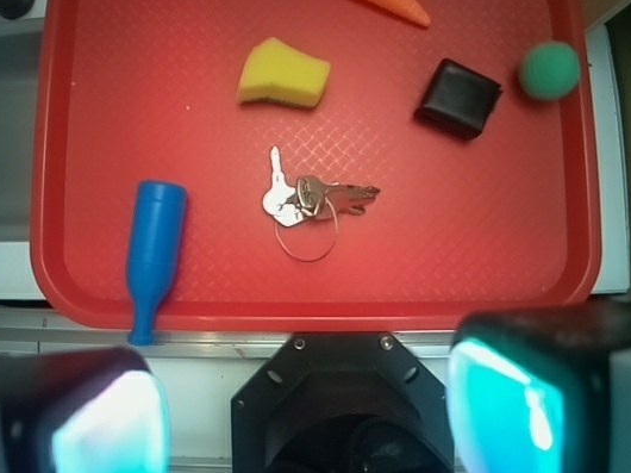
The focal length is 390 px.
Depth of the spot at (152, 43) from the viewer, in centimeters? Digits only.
29.7
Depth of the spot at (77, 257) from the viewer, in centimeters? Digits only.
28.7
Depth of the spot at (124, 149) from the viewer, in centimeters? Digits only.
29.2
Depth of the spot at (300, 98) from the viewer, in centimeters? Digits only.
28.6
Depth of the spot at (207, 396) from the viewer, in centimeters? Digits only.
28.9
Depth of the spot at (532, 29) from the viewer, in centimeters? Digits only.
30.6
